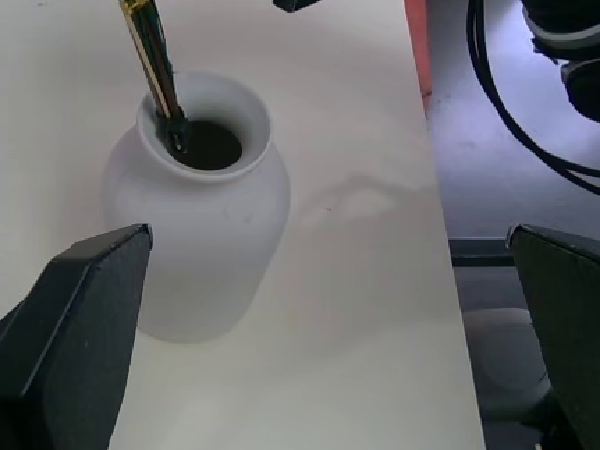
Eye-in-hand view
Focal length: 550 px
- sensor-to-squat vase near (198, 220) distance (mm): 194
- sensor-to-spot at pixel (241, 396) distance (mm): 285
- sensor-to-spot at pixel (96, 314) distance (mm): 74
